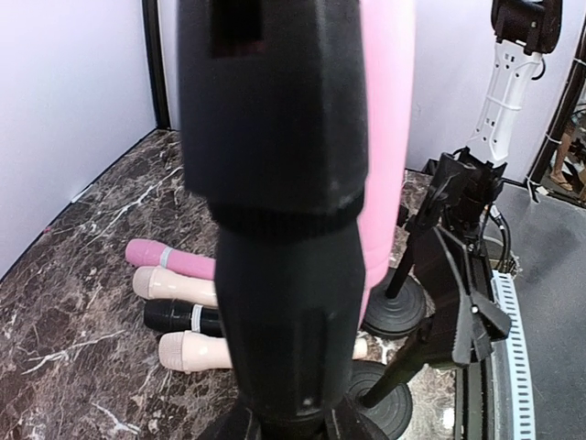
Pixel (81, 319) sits 36 cm from the camera.
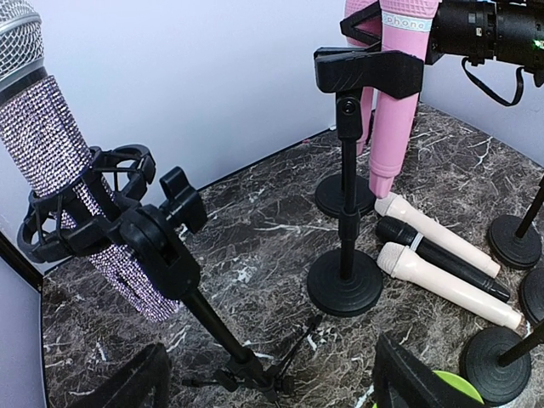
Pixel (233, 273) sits 45 cm from the camera.
